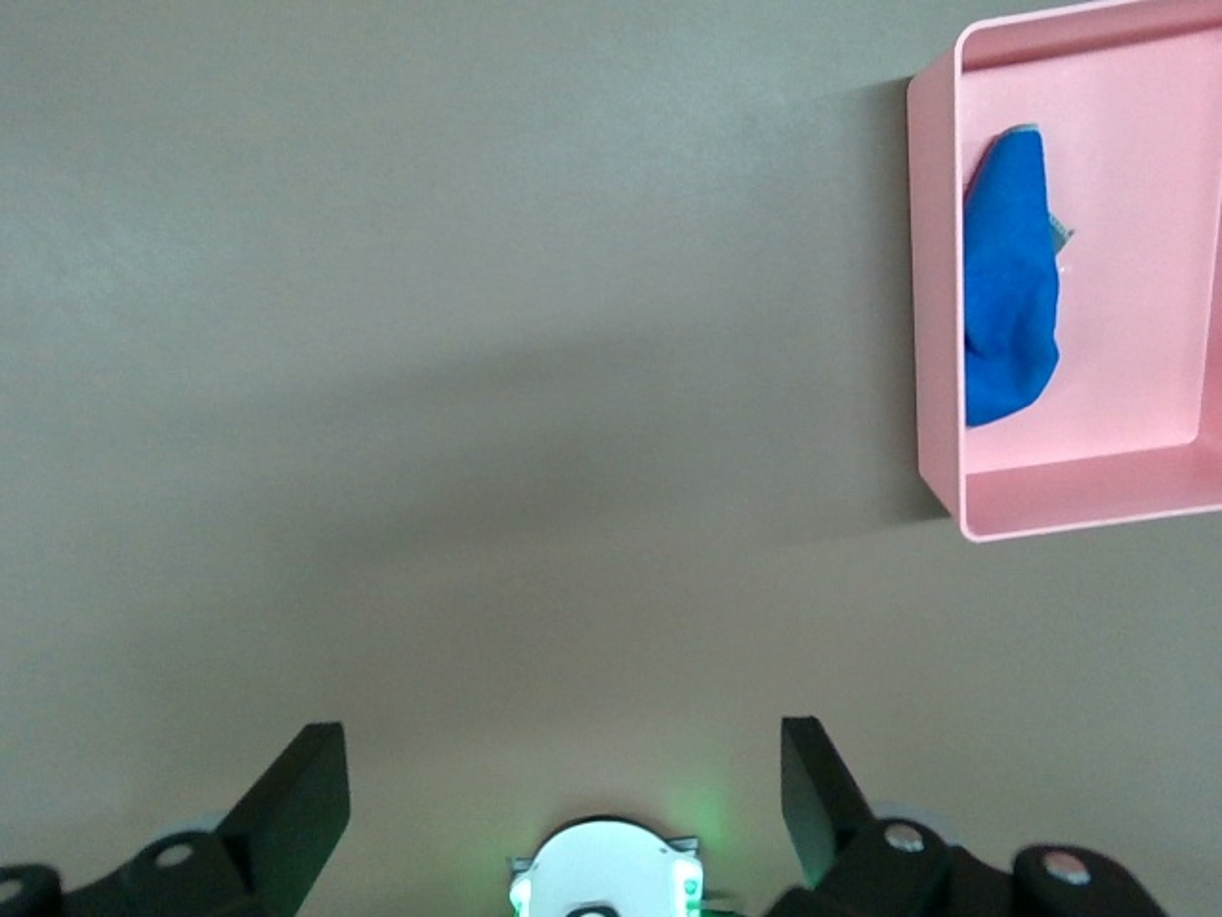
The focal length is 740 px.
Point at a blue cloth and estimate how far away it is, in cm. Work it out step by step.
Location: (1012, 285)
Endpoints: (1011, 130), (1011, 413)
Span in pixels = 413 − 130 = 283 px
True span ≈ 19.7 cm
Depth = focal length × true span ÷ span in pixels = 740 × 19.7 ÷ 283 = 51.5 cm
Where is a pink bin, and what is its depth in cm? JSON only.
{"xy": [1117, 77], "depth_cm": 50.5}
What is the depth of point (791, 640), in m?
0.644
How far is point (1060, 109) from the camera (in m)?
0.512
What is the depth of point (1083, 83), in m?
0.506
